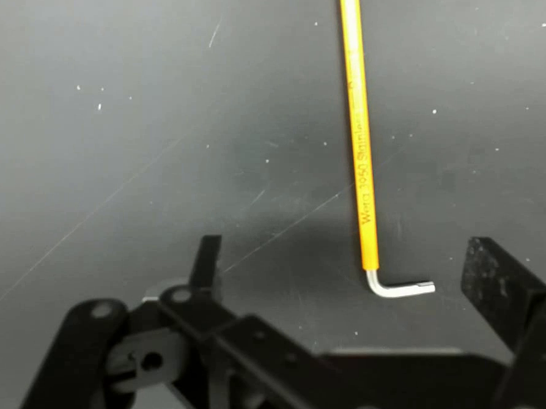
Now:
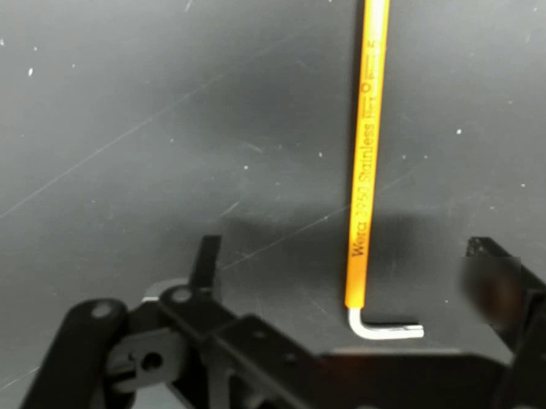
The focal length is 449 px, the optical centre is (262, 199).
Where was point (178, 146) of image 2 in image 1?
[212, 150]
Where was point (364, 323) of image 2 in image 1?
[381, 284]
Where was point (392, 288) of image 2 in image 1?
[401, 251]
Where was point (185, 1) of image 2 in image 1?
[207, 39]
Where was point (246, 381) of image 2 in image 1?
on the gripper
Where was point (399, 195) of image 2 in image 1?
[394, 169]
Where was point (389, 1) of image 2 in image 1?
[361, 18]
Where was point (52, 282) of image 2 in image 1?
[122, 274]
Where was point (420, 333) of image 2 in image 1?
[432, 288]
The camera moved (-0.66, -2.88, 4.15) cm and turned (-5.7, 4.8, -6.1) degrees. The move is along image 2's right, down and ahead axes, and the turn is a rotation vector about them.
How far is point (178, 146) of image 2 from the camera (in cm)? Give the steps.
Same point in image 1: (212, 150)
Lens distortion: small
With the camera's turn undone = (212, 150) rotated by (5.7, -4.8, 6.1) degrees = (180, 96)
Shift in y = 96 - 146 = -50 px
Pixels from centre = 96 - 199 = -103 px
Depth = (focal length × move down - pixels from centre × move ahead) / shift = (449 × (-2.88) - (-103) × 4.15) / (-50) = (-1293.12 - (-427.45)) / (-50) = -865.67 / (-50) = 17.3 cm
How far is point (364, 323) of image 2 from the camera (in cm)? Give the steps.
Same point in image 1: (381, 284)
Lens distortion: small
With the camera's turn undone = (381, 284) rotated by (5.7, -4.8, 6.1) degrees = (333, 247)
Shift in y = 247 - 323 = -76 px
Pixels from centre = 247 - 199 = 48 px
Depth = (focal length × move down - pixels from centre × move ahead) / shift = (449 × (-2.88) - 48 × 4.15) / (-76) = (-1293.12 - 199.2) / (-76) = -1492.32 / (-76) = 19.6 cm
